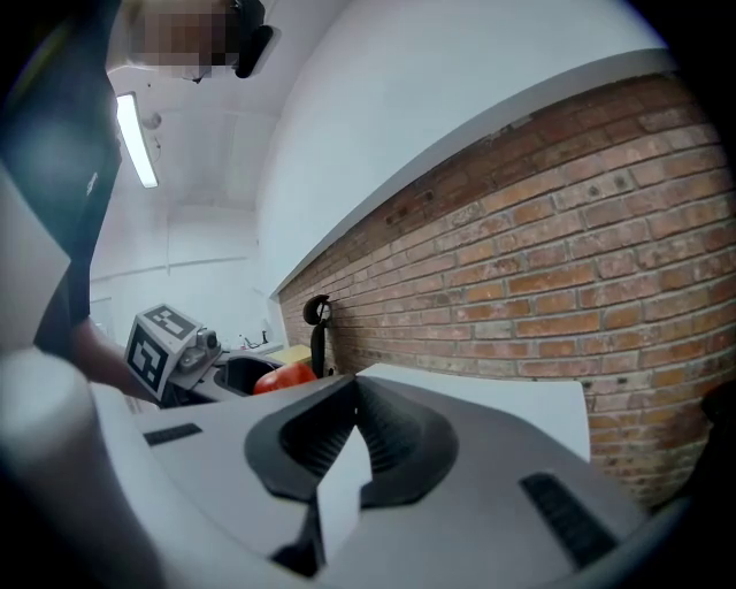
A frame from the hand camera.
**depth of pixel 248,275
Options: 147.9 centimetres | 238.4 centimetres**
238.4 centimetres

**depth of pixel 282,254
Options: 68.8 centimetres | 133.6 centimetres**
133.6 centimetres

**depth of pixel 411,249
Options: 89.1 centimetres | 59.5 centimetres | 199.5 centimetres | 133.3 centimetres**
59.5 centimetres

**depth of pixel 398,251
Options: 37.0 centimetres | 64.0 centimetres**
64.0 centimetres

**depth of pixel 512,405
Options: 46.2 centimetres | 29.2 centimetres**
29.2 centimetres

